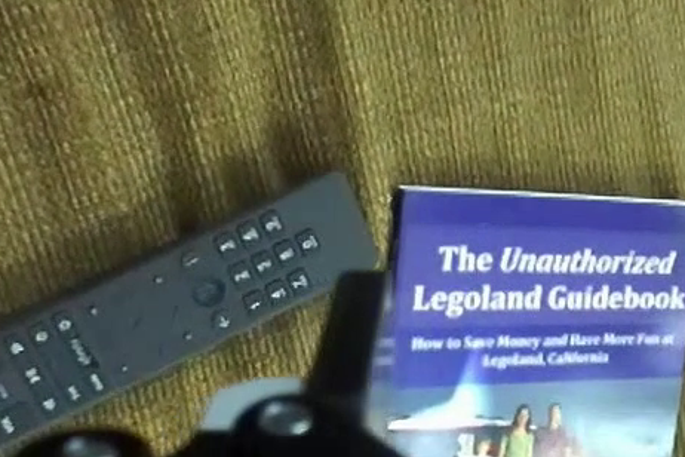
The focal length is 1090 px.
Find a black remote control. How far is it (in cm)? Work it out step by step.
Location: (140, 321)
Endpoints: (116, 273), (160, 372)
Span in the image = sqrt((160 - 116)^2 + (372 - 273)^2) = 108 px
True span ≈ 4.2 cm
Depth = focal length * true span / span in the image = 1090 * 4.2 / 108 = 42.4 cm
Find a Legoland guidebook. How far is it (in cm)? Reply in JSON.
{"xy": [541, 367], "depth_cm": 49.8}
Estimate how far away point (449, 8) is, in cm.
45.6
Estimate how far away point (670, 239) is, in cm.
51.1
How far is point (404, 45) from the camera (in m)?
0.450
